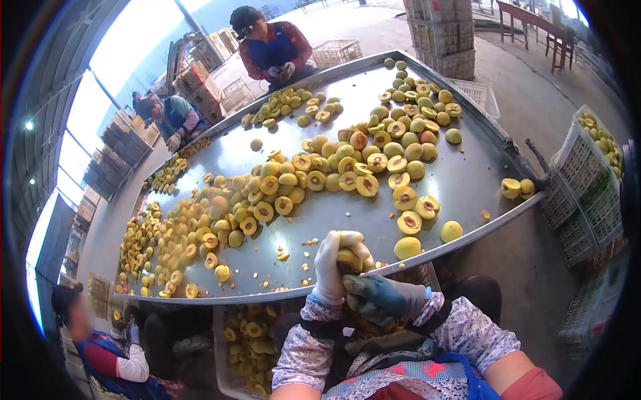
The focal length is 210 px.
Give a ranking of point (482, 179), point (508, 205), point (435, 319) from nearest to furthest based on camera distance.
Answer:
point (435, 319) < point (508, 205) < point (482, 179)

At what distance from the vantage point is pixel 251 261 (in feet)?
1.891

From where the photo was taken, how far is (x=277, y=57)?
100.4 centimetres

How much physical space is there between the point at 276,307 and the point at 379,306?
448 mm

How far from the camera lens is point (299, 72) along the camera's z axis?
1.096 metres

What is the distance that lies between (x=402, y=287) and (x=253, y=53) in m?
1.329

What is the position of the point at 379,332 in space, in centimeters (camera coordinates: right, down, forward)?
(18.4, 46.3, 54.1)

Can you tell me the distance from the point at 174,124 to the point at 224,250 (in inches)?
47.52

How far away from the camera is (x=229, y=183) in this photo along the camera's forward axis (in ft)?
2.381

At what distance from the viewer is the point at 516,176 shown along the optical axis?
39.6 centimetres

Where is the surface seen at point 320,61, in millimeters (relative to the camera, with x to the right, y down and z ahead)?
(-37, -1304, 1750)

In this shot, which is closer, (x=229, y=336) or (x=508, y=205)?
(x=508, y=205)

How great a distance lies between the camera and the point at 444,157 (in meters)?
0.535

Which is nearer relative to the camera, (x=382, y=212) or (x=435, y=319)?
(x=435, y=319)

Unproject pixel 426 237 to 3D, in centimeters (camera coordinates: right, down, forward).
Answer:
(25.2, 11.0, 44.8)

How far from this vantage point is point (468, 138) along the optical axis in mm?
531

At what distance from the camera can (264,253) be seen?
581mm

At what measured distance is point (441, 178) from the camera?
1.647ft

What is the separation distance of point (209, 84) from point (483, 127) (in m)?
2.383

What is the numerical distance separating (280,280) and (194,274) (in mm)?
395

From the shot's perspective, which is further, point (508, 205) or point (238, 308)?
point (238, 308)

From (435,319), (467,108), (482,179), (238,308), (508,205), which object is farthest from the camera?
(238,308)

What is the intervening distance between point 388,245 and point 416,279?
29.2 centimetres
